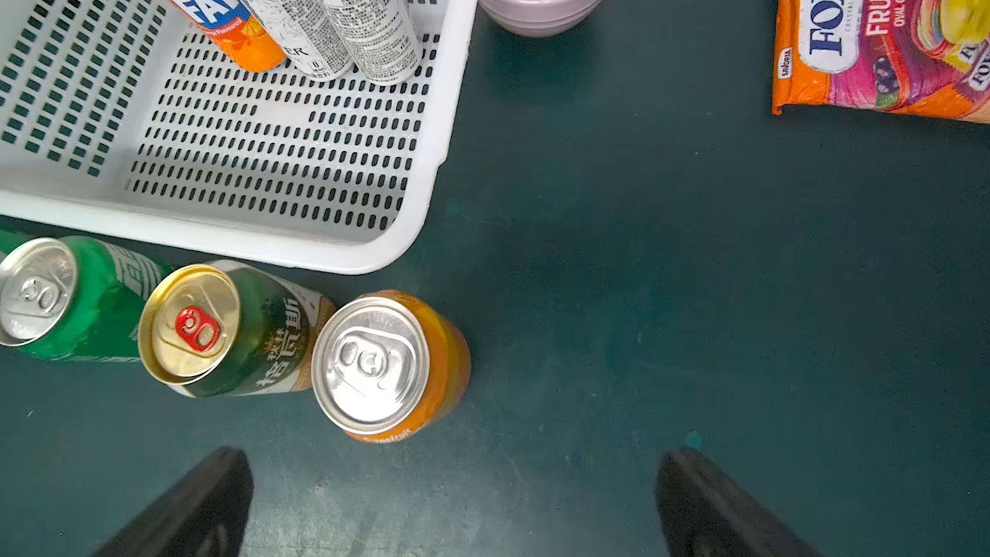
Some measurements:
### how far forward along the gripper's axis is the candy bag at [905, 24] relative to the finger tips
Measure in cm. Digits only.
26

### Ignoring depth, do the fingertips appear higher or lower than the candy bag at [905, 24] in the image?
lower

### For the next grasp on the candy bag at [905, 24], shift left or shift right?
right

